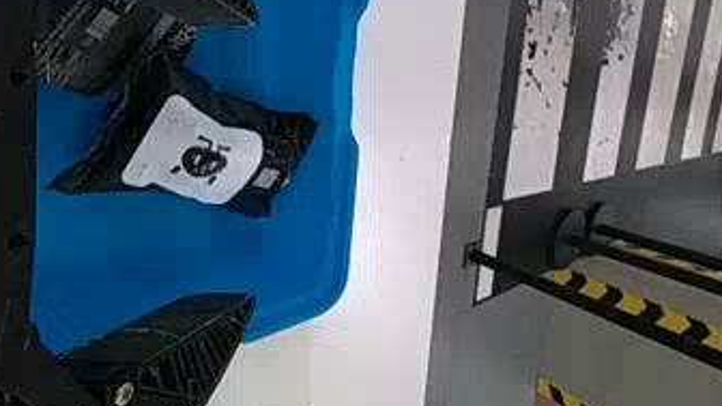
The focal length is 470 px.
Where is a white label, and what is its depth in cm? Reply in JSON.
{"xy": [196, 157], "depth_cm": 24.3}
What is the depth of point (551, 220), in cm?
231.9
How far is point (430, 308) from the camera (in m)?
0.522
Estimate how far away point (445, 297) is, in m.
1.816
